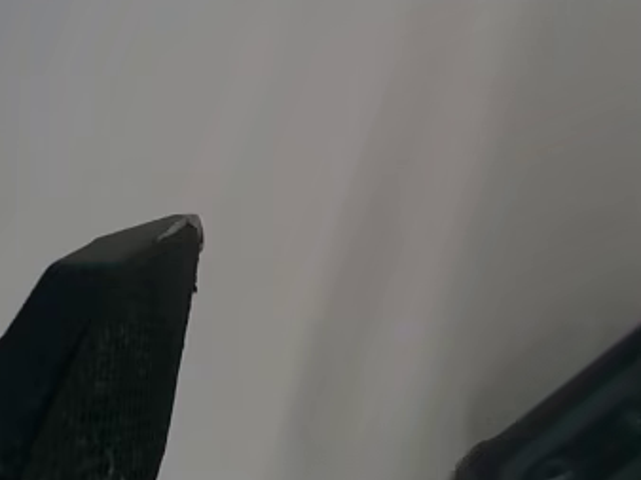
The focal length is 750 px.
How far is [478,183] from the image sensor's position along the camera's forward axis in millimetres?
210

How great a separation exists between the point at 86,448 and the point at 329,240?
0.16m

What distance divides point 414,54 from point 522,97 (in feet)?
0.13

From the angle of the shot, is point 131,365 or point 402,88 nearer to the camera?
point 131,365

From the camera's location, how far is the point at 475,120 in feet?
0.70

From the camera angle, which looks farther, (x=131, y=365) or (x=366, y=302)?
(x=366, y=302)

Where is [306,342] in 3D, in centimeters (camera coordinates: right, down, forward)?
(-0.4, 2.9, 22.0)

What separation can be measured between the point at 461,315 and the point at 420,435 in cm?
3.3

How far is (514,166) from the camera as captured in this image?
8.11 inches

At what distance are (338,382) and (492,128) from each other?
84 mm

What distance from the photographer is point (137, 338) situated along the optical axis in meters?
0.08

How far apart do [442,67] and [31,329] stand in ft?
0.58

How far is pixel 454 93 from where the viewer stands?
0.22 metres

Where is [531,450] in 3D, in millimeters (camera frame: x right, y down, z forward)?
(46, 46, 165)

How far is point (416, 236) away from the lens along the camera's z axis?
21.4cm

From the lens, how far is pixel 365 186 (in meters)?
0.23

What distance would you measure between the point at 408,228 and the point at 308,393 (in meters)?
0.05

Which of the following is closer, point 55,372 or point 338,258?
point 55,372

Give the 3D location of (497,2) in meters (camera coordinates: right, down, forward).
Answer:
(0.054, -0.072, 0.220)

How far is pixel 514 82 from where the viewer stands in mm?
212

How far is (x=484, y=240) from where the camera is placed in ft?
0.67
